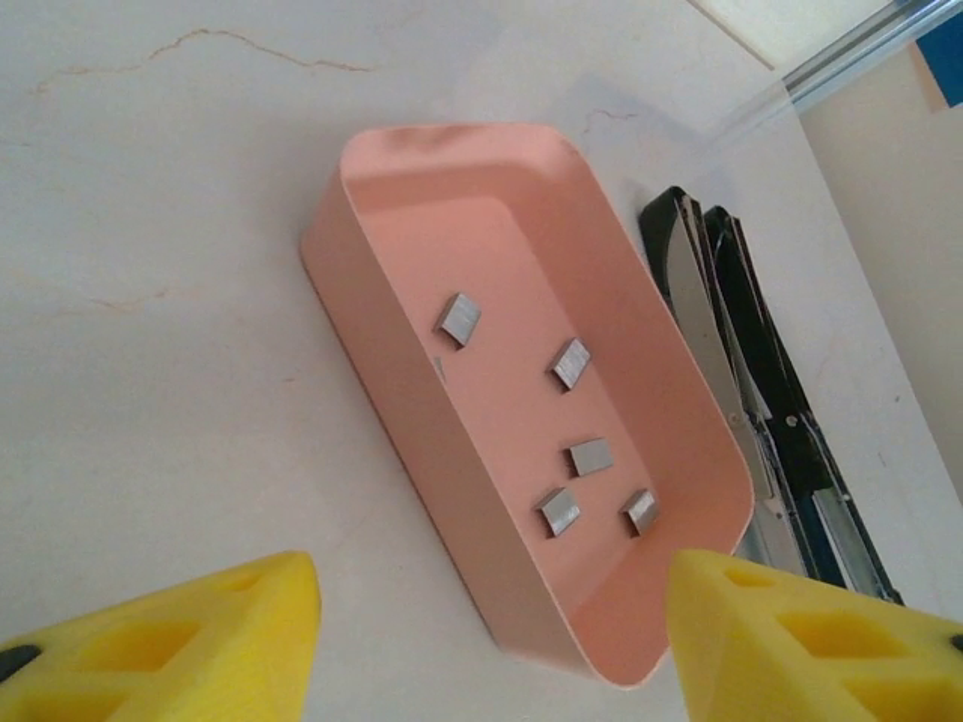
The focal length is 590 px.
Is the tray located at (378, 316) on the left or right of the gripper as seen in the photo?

Left

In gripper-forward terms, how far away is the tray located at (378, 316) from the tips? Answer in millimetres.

89 millimetres

